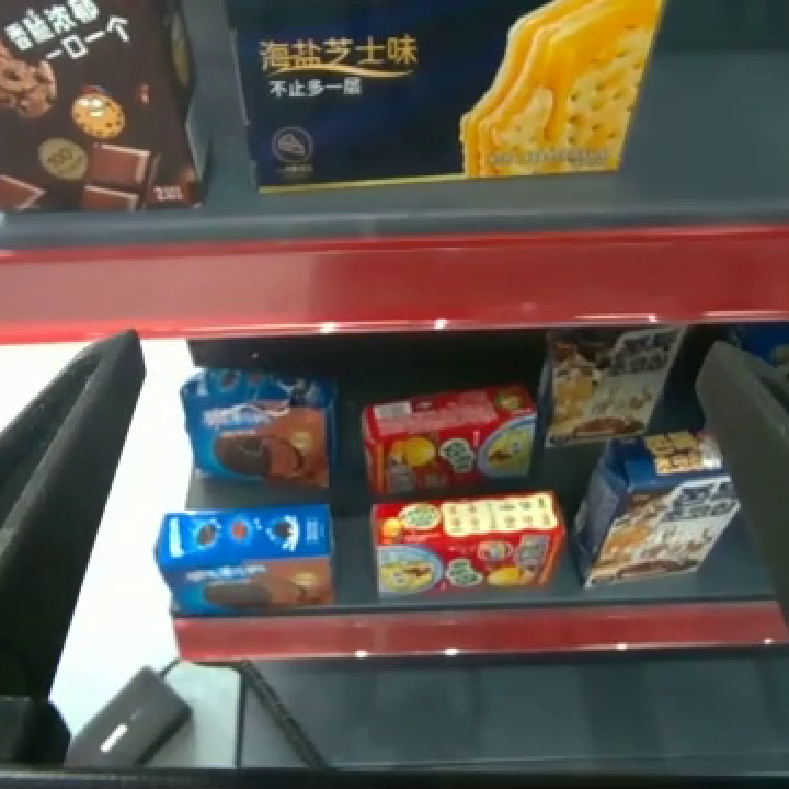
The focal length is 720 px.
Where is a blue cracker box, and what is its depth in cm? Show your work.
Position in the image: (239, 557)
Edge pixels: (159, 565), (329, 556)
Span in pixels = √((329 - 159)² + (565 - 556)²) = 170 px
Physical span ≈ 12.9 cm
Distance from the camera = focal length · physical span / span in pixels = 720 · 12.9 / 170 = 54.6 cm
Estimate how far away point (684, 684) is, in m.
0.874
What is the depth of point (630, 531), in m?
0.542
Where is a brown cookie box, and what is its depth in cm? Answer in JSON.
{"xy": [60, 73], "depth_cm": 25.0}
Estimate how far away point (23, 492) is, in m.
0.092
